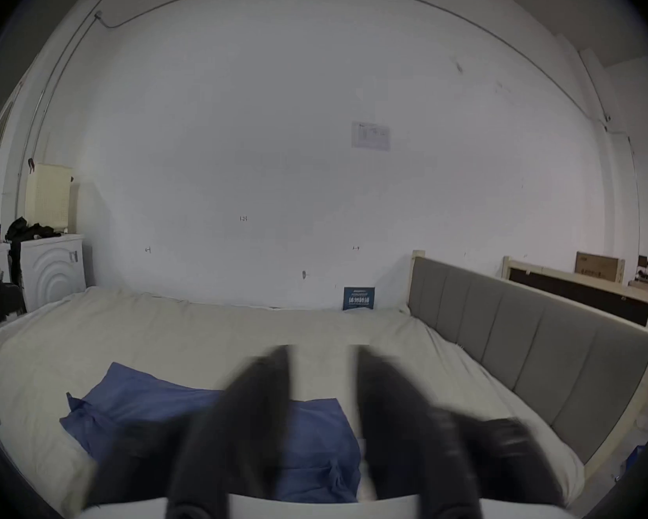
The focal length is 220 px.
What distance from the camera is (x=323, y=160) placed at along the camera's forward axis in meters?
1.11

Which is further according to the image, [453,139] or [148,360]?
[453,139]

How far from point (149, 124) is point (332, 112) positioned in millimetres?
1189

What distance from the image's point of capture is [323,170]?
3.662ft

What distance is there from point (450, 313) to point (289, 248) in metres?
0.82

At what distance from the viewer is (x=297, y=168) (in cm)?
110.4

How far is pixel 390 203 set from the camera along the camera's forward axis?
1167 millimetres

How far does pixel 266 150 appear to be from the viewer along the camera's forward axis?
1.08 metres

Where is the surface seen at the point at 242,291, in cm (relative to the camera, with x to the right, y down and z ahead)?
(-44.6, 17.9, 116.7)

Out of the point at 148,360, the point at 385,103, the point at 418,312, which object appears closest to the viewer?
the point at 148,360

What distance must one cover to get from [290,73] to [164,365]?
152.8 centimetres

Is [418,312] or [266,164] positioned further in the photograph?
[266,164]

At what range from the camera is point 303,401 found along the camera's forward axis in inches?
18.54

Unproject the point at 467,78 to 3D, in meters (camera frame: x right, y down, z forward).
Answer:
(1.088, -1.360, 1.069)

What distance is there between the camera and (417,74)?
1053 mm

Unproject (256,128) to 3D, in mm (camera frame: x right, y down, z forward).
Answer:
(-376, -720, 1051)

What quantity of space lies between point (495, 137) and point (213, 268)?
6.874 feet

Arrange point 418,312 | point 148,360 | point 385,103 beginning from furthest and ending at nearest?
1. point 385,103
2. point 418,312
3. point 148,360

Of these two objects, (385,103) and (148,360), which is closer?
(148,360)

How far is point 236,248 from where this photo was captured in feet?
3.73

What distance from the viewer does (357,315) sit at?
1.08m

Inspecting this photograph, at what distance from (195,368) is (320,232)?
2.813ft

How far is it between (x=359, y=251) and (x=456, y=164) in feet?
2.78
